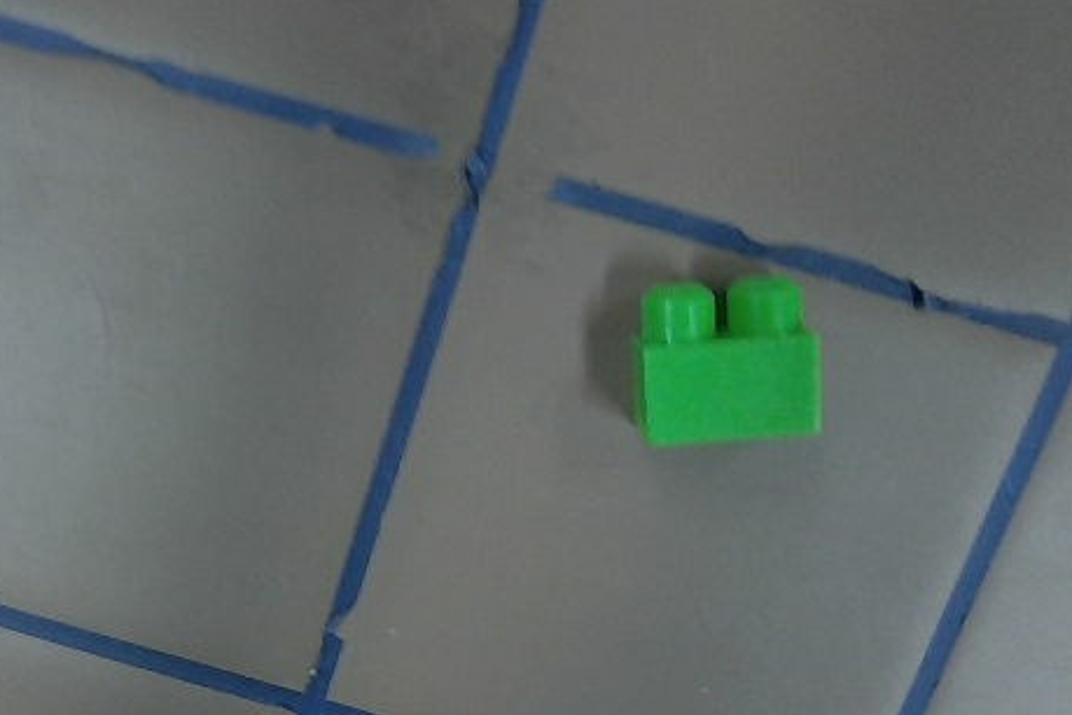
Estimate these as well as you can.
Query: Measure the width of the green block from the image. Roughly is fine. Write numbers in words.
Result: seven centimetres
